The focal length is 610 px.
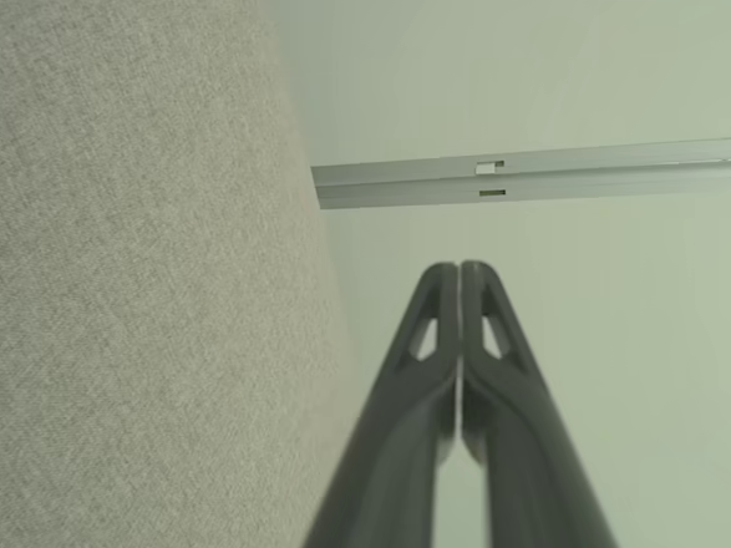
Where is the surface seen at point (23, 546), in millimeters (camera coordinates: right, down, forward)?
(-99, 79, 189)

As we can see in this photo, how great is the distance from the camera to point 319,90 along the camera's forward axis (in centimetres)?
74.6

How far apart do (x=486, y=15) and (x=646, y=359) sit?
0.577 meters

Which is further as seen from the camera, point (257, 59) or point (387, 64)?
point (387, 64)

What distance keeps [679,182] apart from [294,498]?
624 mm

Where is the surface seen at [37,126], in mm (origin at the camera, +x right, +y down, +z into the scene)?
(-99, -45, 194)

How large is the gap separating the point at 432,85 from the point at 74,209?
1.893 ft

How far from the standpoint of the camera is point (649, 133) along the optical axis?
703mm

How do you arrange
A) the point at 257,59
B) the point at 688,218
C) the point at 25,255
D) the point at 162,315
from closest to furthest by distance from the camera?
the point at 25,255
the point at 162,315
the point at 257,59
the point at 688,218

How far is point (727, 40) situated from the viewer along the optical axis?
62.5 centimetres

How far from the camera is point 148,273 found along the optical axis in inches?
9.61

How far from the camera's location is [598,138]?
2.356ft

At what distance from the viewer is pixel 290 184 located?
1.296 feet

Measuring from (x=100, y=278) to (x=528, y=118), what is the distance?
23.98 inches

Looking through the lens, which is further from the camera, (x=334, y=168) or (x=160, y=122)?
(x=334, y=168)

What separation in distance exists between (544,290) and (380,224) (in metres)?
0.259

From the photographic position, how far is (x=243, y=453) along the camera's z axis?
0.315 m

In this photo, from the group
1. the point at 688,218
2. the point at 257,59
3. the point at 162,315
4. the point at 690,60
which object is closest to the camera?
the point at 162,315

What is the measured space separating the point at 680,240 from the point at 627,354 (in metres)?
0.212

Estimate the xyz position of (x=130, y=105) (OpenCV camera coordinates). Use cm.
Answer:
(-8.7, -6.4, 23.5)

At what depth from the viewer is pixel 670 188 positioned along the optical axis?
2.428ft

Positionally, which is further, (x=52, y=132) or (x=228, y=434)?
(x=228, y=434)

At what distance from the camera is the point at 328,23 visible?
69.8 centimetres
